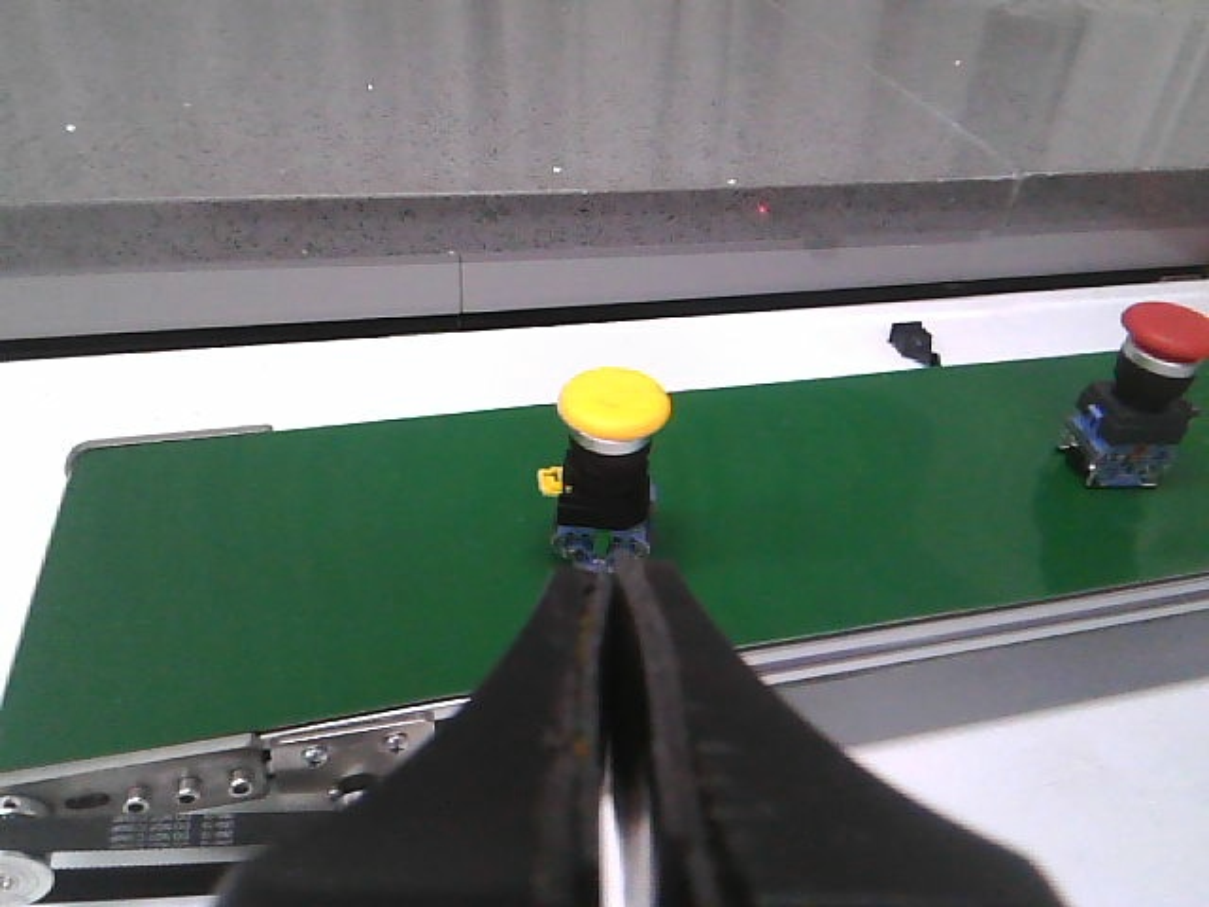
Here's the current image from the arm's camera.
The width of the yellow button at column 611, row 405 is 3.8 cm.
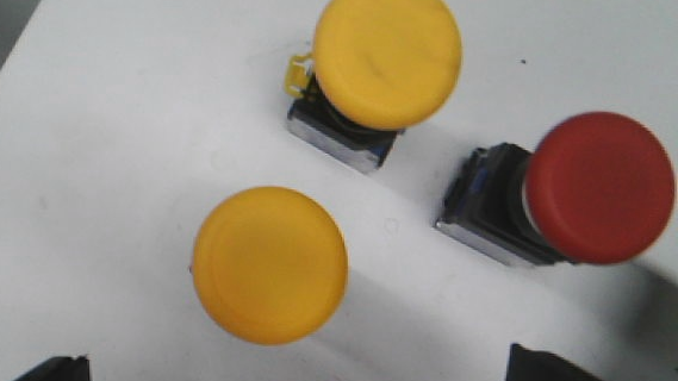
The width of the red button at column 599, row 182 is 3.8 cm.
